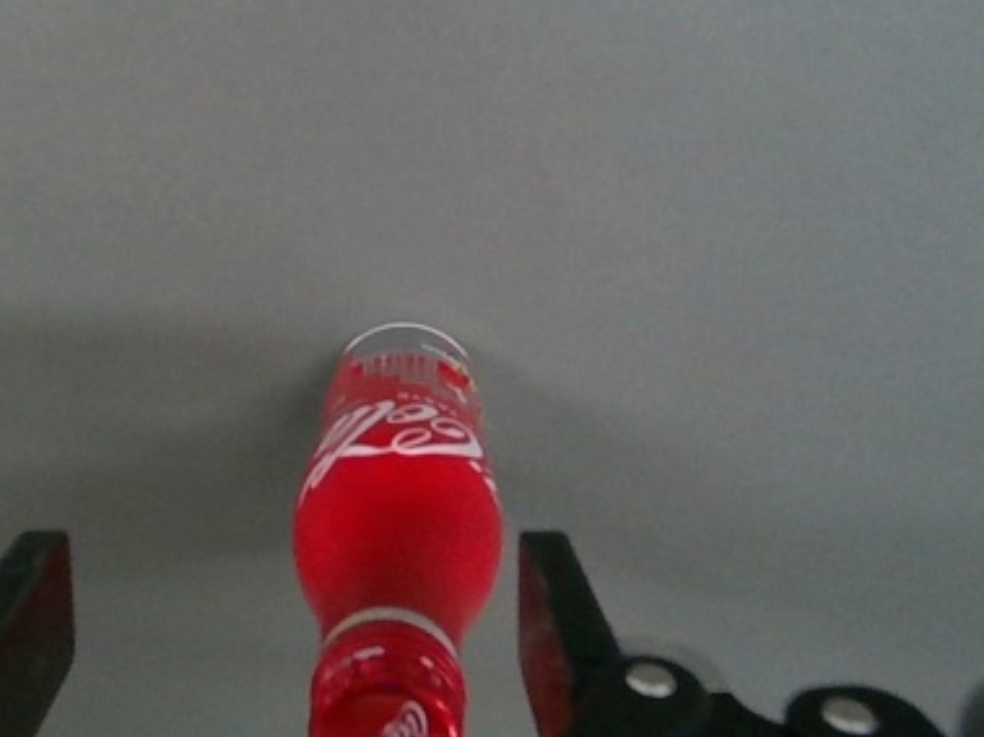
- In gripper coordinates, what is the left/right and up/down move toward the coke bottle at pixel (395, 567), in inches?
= right by 0.8, then down by 0.8
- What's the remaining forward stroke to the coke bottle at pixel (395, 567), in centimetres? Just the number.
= 4.2
